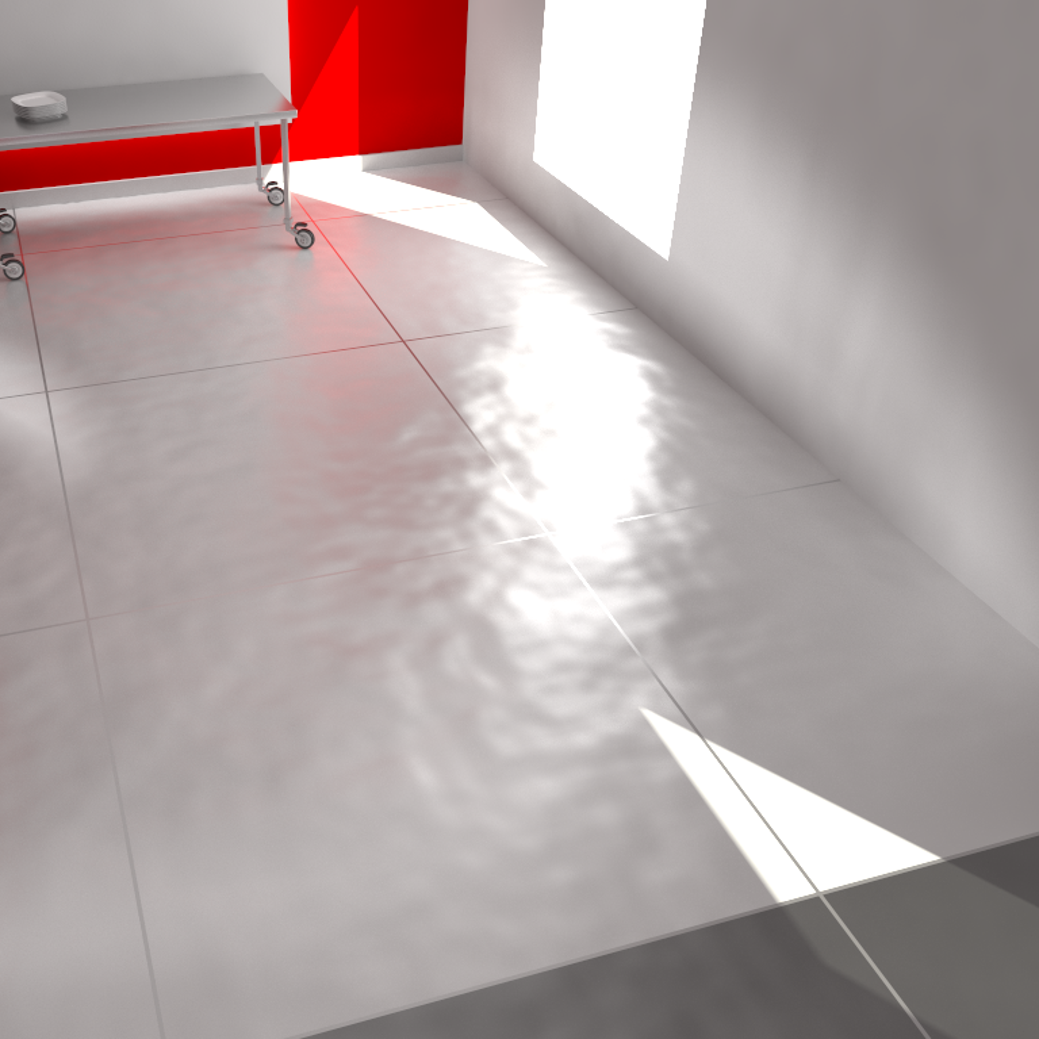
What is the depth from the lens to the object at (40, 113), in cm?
559.0
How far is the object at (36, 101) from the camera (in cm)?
556.7
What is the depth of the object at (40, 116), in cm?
559.6
